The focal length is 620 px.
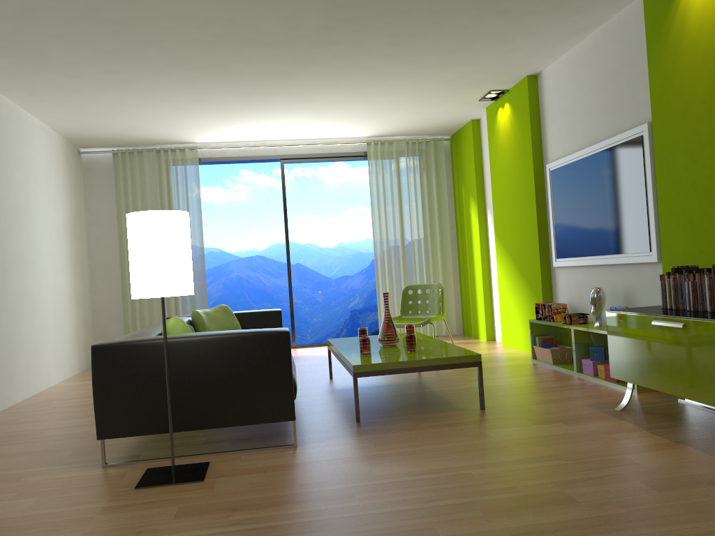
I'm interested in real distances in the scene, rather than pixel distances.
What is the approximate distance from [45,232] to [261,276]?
7876 mm

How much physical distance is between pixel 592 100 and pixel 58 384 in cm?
554

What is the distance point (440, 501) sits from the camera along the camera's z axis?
2379 mm

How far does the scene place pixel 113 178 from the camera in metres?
7.61

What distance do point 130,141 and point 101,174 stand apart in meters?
0.66

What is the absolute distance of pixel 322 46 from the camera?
15.4 ft

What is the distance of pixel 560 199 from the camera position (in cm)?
542

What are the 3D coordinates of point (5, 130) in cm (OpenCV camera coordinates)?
(-303, -119, 533)

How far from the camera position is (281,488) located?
8.66ft

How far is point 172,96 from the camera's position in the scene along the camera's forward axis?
5.69m

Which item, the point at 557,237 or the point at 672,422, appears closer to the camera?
the point at 672,422

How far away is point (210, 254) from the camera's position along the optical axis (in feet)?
44.8

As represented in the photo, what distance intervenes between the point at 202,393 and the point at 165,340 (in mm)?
417

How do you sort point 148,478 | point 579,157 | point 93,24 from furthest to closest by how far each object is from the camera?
point 579,157, point 93,24, point 148,478

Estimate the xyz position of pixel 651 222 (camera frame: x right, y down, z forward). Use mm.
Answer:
(1974, -307, 4153)

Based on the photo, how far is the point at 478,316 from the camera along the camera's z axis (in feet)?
24.8

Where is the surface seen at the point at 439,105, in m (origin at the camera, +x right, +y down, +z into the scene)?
(0.88, -1.74, 6.63)

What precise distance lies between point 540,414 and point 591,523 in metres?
1.58

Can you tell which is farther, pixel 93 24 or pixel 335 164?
pixel 335 164

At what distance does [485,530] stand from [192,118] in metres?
5.46

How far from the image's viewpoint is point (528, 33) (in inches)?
186

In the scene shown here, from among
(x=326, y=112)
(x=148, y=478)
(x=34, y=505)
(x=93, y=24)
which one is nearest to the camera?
(x=34, y=505)

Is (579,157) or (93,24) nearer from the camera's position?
(93,24)
